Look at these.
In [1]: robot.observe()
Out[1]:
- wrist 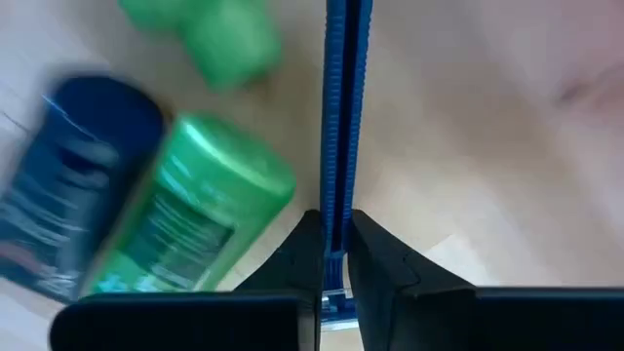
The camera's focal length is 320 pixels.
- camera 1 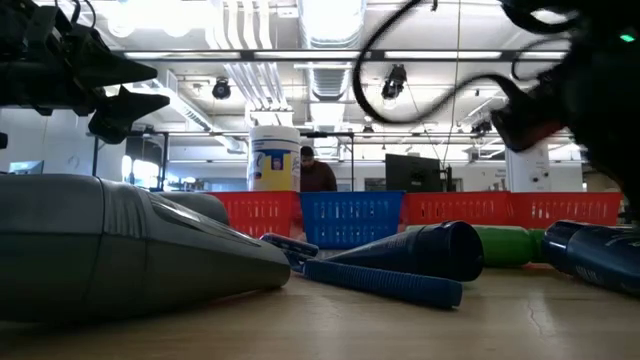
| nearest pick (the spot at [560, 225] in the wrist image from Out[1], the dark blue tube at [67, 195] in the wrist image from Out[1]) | dark blue tube at [67, 195] in the wrist image from Out[1] |
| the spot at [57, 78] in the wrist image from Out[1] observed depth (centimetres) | 10.3 |
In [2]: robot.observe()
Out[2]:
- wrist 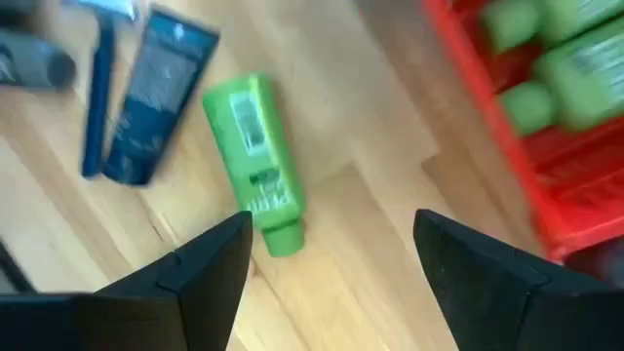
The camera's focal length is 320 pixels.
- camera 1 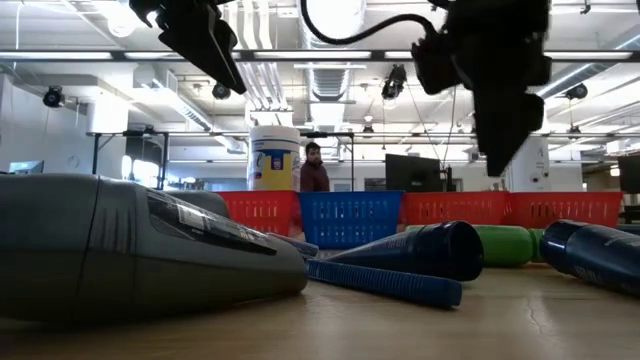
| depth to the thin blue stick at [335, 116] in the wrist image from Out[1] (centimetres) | 8.2 |
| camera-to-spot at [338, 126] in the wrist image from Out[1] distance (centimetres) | 8.4 |
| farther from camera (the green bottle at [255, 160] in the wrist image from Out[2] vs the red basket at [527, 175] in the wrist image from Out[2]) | green bottle |
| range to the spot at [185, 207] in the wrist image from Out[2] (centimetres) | 21.1 |
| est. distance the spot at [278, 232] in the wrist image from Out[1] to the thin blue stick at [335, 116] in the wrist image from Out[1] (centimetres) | 6.0 |
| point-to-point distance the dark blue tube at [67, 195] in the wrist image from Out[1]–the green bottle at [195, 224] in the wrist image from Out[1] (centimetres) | 4.1 |
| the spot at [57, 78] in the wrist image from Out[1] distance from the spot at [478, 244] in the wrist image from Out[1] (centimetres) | 16.2 |
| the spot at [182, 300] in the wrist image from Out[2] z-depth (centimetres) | 5.9 |
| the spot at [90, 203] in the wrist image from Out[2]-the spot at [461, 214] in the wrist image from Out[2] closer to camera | spot at [461, 214] in the wrist image from Out[2] |
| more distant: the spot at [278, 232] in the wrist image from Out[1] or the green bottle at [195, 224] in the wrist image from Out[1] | spot at [278, 232] in the wrist image from Out[1] |
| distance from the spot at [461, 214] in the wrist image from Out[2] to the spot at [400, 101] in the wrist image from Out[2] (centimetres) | 7.0 |
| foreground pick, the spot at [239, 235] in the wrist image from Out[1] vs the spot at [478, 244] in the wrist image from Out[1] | spot at [239, 235] in the wrist image from Out[1] |
